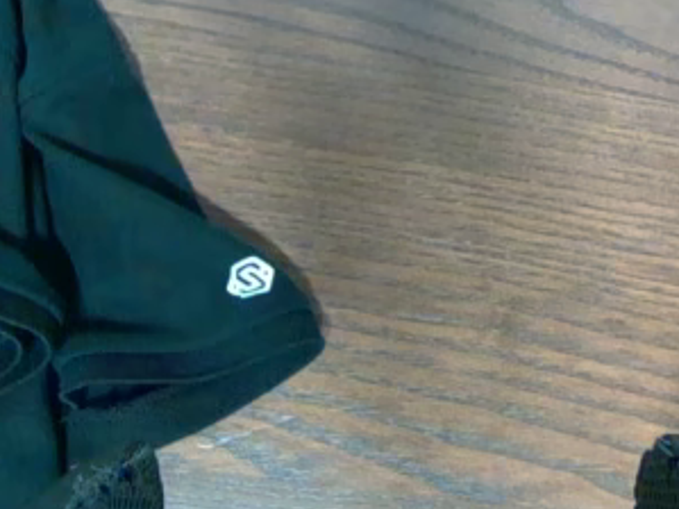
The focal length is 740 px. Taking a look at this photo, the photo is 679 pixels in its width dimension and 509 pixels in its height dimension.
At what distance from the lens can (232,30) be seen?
346 mm

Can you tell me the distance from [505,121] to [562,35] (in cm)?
5.7

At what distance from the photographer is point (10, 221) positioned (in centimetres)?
30.0

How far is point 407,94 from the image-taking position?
341mm

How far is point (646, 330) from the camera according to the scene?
319 millimetres

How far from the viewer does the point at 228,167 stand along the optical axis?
33.1 cm

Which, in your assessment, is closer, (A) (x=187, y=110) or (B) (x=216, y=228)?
(B) (x=216, y=228)

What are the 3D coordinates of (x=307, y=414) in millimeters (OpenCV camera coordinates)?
(-12, 65, 308)

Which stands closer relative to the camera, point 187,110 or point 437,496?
point 437,496

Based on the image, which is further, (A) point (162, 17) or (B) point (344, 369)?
(A) point (162, 17)

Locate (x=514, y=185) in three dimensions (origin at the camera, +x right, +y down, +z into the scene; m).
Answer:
(0.081, -0.032, 0.333)

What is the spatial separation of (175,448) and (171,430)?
12 mm

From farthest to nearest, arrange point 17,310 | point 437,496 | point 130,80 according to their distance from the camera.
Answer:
point 130,80 → point 437,496 → point 17,310

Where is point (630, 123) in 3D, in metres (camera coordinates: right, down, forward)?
(0.140, -0.063, 0.341)

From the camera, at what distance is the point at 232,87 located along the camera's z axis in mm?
340

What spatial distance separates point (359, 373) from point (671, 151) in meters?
0.181

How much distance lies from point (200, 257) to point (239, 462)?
8.3 cm

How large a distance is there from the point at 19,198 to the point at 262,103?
0.357 ft

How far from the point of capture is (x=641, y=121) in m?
0.341

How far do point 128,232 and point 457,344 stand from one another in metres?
0.144

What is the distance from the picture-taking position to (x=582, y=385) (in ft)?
1.026

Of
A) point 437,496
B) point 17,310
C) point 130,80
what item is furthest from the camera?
point 130,80

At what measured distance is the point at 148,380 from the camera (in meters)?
0.294
